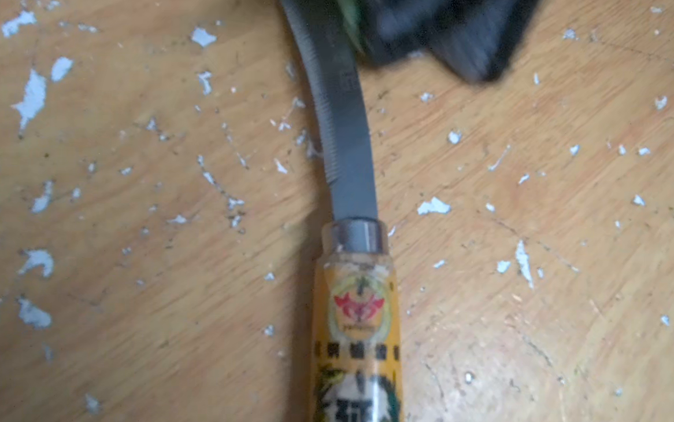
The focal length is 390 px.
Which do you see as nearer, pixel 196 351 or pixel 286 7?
pixel 196 351

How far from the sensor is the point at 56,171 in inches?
4.01

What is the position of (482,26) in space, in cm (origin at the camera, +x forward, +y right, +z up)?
(11.6, 4.2, 4.9)

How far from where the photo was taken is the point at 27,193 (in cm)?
10.0

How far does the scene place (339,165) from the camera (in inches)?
4.03

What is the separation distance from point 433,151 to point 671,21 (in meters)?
0.112

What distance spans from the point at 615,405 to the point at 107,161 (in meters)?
0.158

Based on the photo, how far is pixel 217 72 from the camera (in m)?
0.115

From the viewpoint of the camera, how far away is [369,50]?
11.3cm

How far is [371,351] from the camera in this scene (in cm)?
8.0

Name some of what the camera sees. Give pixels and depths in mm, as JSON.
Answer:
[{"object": "small sickle", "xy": [355, 374], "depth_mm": 79}]

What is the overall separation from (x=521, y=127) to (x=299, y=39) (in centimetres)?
7.4

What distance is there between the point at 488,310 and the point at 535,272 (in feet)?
0.065

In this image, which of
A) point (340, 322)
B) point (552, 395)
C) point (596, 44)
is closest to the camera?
point (340, 322)

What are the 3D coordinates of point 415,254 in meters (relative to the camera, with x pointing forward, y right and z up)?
(0.111, 0.023, -0.012)

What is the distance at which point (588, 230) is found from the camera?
0.122 meters

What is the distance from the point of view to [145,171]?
0.345ft

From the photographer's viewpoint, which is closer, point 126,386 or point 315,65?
point 126,386
